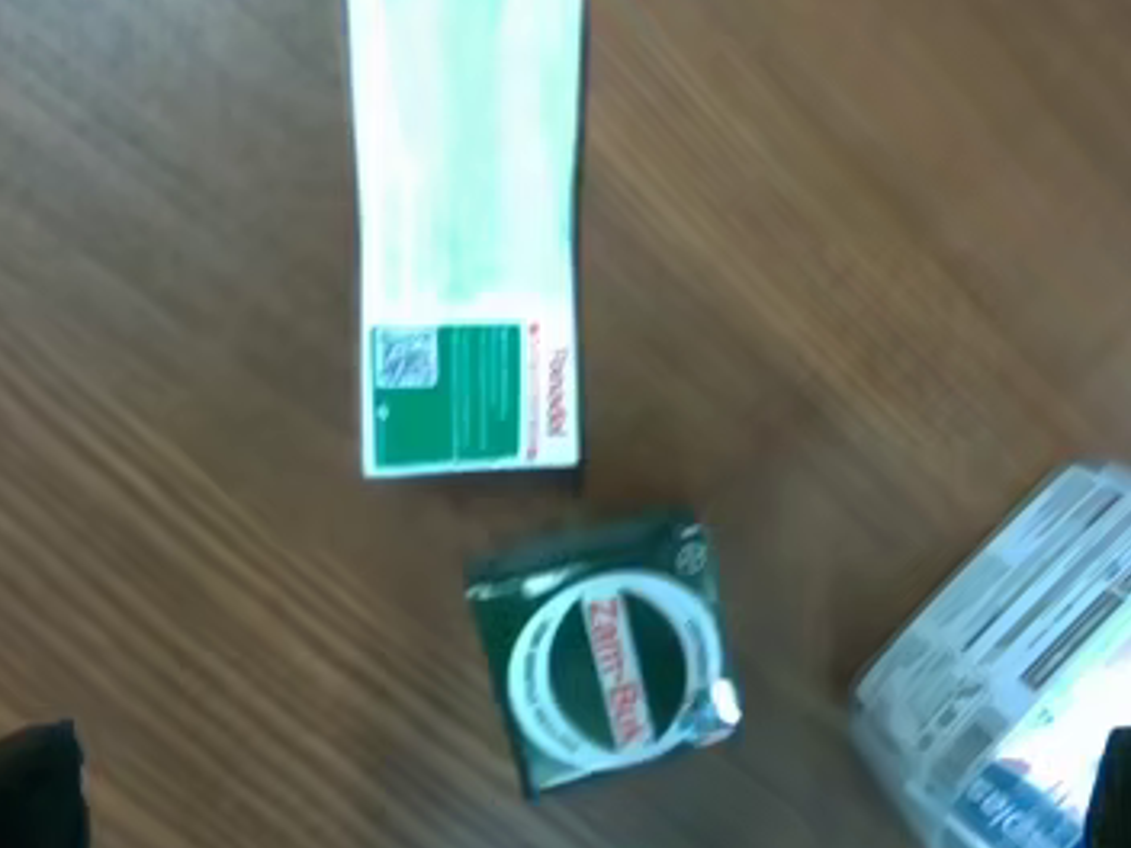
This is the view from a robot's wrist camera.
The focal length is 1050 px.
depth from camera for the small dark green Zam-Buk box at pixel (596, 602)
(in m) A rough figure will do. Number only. 0.26
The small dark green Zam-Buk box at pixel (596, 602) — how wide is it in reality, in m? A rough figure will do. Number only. 0.06
